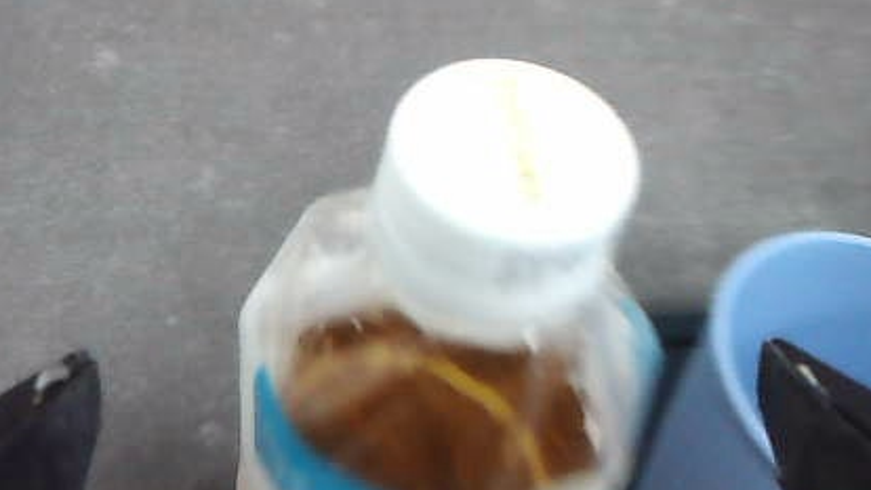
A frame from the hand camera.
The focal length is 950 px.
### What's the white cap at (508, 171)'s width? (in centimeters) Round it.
Around 3 centimeters across.

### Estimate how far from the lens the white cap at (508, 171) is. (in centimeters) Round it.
The white cap at (508, 171) sits about 11 centimeters away.

